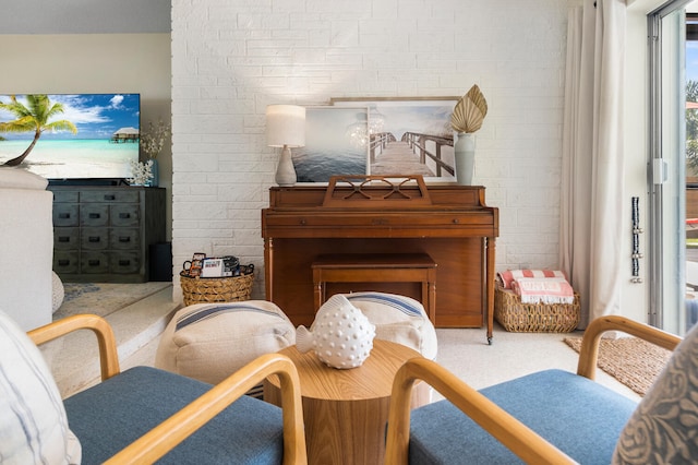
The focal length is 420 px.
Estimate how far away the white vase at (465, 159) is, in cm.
281.1
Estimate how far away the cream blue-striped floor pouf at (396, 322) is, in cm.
176.2
